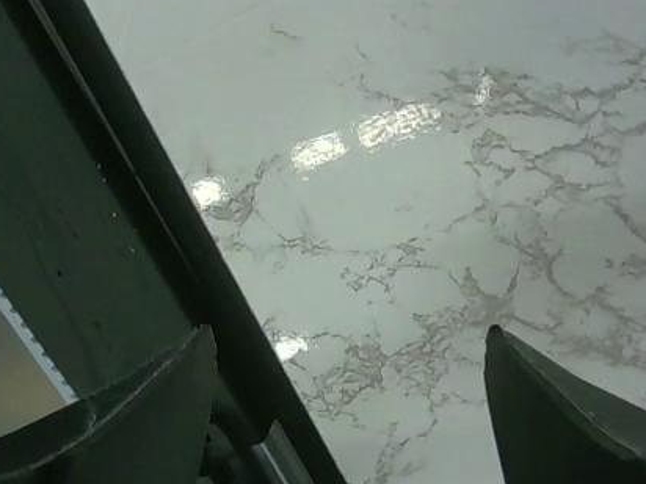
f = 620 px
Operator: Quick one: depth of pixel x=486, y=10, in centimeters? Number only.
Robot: 20.7
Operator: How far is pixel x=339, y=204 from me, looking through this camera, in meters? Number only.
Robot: 0.262
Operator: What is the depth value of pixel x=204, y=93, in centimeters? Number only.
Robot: 26.2
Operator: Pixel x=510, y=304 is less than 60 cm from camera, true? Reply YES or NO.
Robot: YES
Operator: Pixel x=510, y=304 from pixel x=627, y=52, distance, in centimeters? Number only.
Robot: 10.8
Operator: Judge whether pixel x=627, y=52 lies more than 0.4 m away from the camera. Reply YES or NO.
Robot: NO
